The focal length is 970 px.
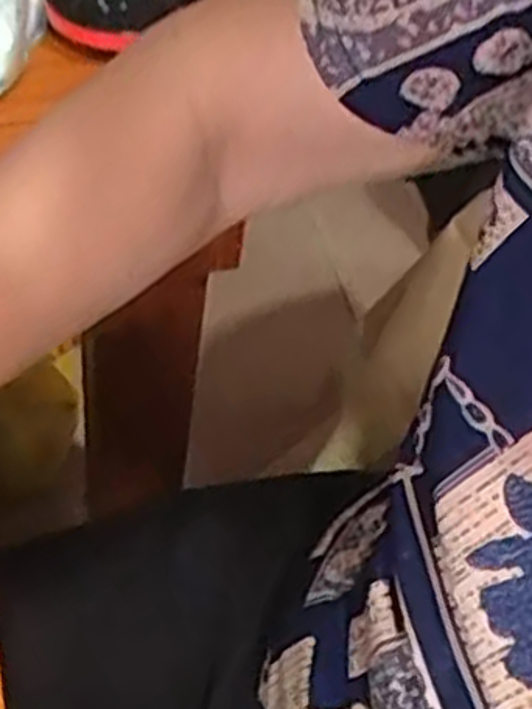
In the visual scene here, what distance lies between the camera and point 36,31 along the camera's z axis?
60.1 centimetres

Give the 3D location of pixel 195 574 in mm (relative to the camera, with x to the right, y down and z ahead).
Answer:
(-37, 116, 500)

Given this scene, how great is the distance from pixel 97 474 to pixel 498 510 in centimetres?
63.5

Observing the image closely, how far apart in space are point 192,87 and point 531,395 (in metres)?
0.160

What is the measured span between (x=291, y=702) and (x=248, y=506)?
0.166 metres

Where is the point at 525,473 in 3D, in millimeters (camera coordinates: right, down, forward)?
(77, 36, 297)

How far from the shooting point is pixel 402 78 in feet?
1.027

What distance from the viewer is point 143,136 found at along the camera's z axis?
34.9 centimetres

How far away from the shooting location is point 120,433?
0.899 metres

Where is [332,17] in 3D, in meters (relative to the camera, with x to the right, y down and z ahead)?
(0.019, -0.101, 0.316)

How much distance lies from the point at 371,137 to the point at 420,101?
0.089 feet

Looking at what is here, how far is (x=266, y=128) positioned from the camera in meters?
0.351

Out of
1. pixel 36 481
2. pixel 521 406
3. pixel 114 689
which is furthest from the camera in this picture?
pixel 36 481

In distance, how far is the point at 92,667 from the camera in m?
0.458

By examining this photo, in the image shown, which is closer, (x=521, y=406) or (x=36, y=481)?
(x=521, y=406)

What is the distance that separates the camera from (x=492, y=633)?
0.294m

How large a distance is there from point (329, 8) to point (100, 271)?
4.53 inches

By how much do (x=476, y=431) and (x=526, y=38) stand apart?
0.112 meters

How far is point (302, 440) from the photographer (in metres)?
1.030

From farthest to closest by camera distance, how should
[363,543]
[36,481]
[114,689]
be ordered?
1. [36,481]
2. [114,689]
3. [363,543]

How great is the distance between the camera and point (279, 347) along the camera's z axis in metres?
1.344

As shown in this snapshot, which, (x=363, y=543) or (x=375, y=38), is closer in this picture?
(x=375, y=38)

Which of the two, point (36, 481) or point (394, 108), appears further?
point (36, 481)
